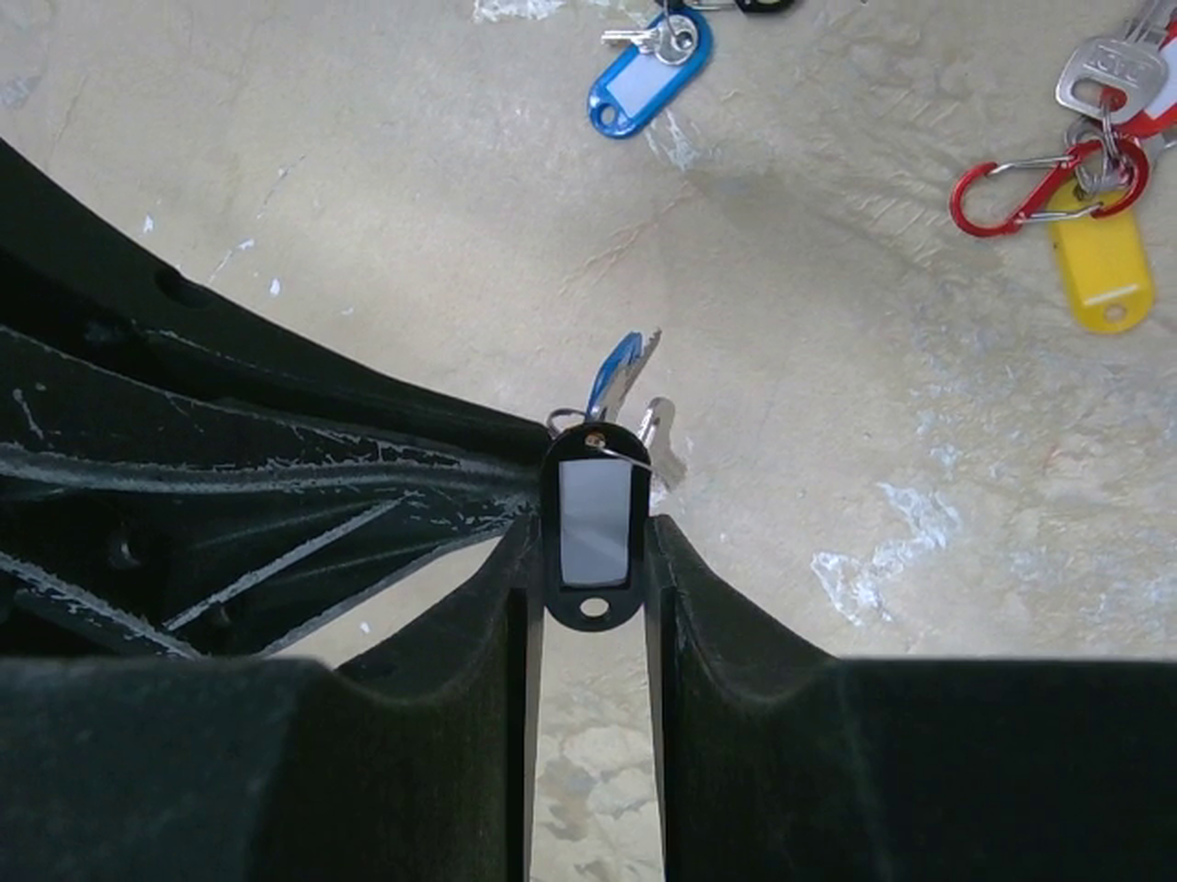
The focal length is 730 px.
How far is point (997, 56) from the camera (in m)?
0.215
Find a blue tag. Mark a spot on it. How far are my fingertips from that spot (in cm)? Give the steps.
Where the fingertips would meet: pixel (595, 527), depth ≈ 15.0 cm
Blue tag: pixel (631, 92), depth ≈ 24.7 cm
Forward = object depth − fingertip depth = 24.7 − 15.0 = 9.7 cm
Right of the fingertips ≈ 1.2 cm
Down from the fingertips ≈ -13.9 cm
Distance = √(forward² + right² + down²) = √(9.7² + 1.2² + (-13.9)²) = 17.0 cm
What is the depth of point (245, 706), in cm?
3.3
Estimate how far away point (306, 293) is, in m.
0.311
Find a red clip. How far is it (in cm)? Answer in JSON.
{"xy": [1027, 212], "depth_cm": 21.9}
